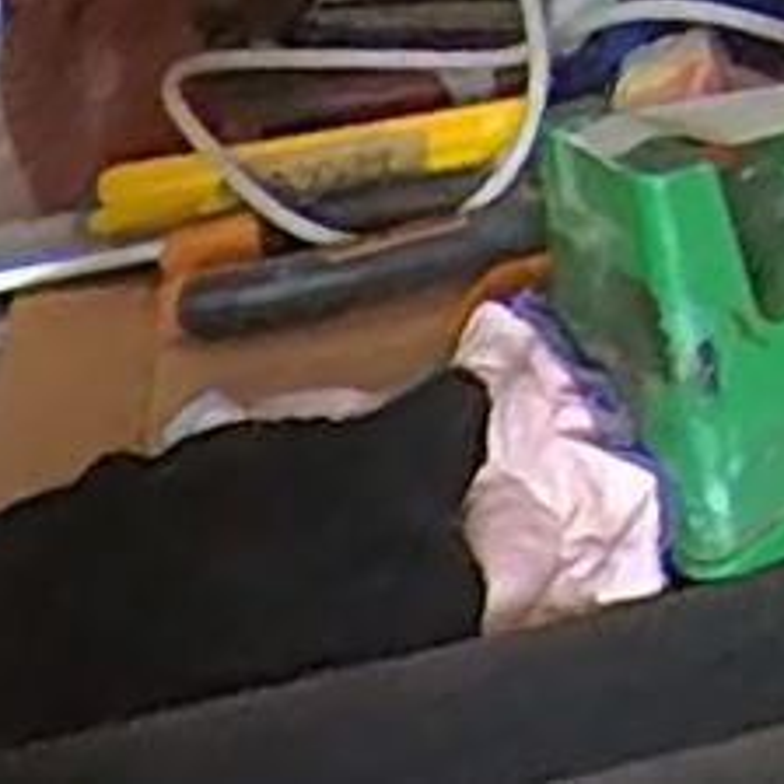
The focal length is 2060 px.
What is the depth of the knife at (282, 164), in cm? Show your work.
Opposite edges: (95, 204), (513, 133)
True span parallel to the image plane ≈ 12.0 cm
Span in pixels = sqrt((513 - 95)^2 + (204 - 133)^2) = 424 px
Depth = focal length * true span / span in pixels = 2060 * 12.0 / 424 = 58.3 cm
